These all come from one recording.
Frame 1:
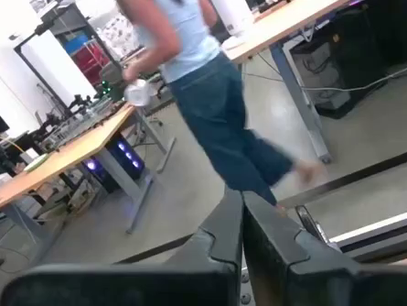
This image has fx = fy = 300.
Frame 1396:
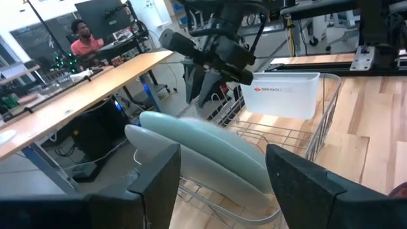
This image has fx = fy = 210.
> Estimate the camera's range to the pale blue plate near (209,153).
0.25 metres
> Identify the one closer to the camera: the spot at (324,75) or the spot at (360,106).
The spot at (324,75)
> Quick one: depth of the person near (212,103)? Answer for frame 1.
1.04 metres
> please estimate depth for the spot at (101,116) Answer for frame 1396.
2.31 metres
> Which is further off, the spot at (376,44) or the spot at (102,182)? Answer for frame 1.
The spot at (102,182)
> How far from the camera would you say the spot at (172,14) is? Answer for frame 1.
0.95 metres
